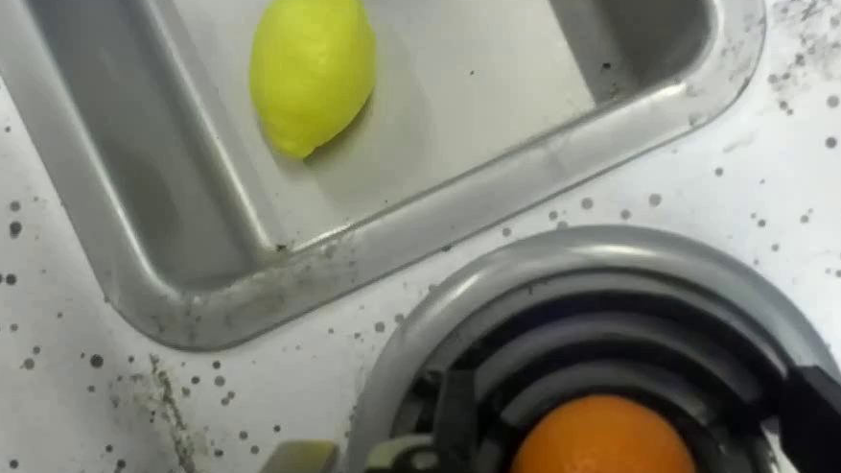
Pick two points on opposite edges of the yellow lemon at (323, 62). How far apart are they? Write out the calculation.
True size ≈ 4.3 cm
Endpoints: (250, 89), (375, 43)
Size in pixels = √((375 − 250)² + (89 − 43)²) = 133 px
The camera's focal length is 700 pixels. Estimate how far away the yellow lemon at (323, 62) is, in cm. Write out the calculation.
Depth = focal length × true size / size in pixels = 700 × 4.3 / 133 = 22.6 cm
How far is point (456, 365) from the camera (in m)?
0.189
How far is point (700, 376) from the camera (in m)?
0.186
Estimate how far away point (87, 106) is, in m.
0.197
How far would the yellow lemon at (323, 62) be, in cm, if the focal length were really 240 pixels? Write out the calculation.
Depth = focal length × true size / size in pixels = 240 × 4.3 / 133 = 7.8 cm
